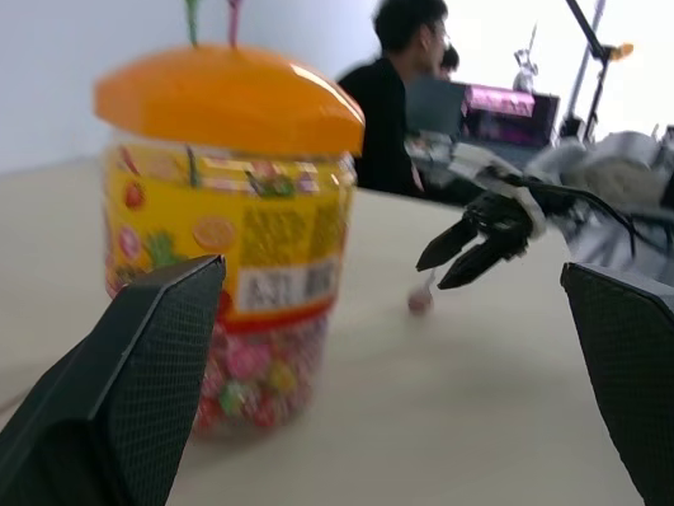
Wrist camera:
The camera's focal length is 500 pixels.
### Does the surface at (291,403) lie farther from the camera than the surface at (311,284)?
yes

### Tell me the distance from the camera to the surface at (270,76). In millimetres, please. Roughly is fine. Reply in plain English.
Around 216 mm.

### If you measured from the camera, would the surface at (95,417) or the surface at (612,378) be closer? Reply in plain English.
It looks like the surface at (95,417) is nearer.

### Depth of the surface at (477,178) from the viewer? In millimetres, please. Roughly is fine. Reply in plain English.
Looks like 405 mm.

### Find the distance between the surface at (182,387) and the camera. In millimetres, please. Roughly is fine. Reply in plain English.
Maybe 80 mm.

